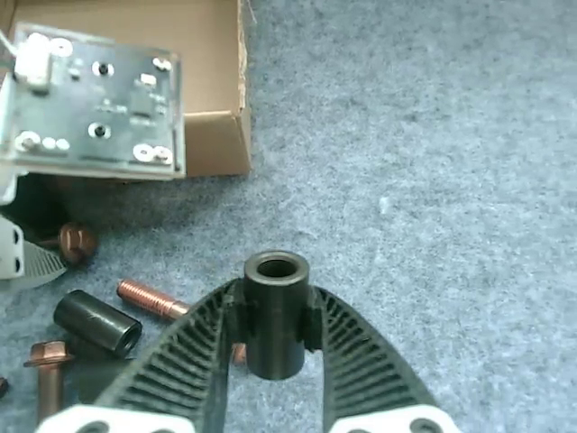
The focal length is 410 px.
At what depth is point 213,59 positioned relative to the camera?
242mm

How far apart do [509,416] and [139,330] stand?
167 mm

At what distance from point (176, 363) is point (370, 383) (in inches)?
1.63

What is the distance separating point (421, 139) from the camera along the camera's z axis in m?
0.222

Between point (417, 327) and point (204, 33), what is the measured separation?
20.7 cm

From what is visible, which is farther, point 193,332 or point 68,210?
point 68,210

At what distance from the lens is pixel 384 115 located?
227 millimetres

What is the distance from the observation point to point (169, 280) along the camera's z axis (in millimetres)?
198

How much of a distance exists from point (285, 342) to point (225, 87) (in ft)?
0.549

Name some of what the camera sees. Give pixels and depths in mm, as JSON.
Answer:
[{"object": "matte black sleeve", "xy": [275, 328], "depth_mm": 111}]

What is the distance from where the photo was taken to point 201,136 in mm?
176

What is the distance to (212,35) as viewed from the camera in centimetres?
24.8

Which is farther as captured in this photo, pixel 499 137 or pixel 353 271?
pixel 499 137

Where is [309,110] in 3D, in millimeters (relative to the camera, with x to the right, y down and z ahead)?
(6, -60, 230)

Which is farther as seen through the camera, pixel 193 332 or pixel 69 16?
pixel 69 16

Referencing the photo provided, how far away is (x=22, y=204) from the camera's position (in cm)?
18.2

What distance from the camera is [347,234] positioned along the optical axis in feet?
0.668

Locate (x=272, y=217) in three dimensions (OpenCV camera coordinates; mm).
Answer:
(-13, 0, 208)
